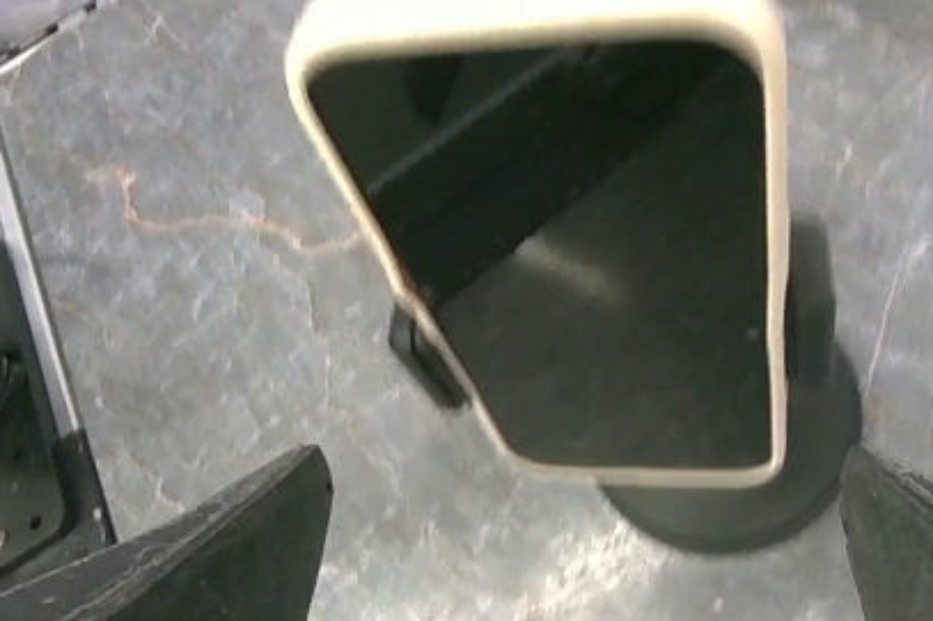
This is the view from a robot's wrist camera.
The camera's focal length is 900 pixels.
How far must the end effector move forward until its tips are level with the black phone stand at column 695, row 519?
3.5 inches forward.
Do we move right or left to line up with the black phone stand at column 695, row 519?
That's right.
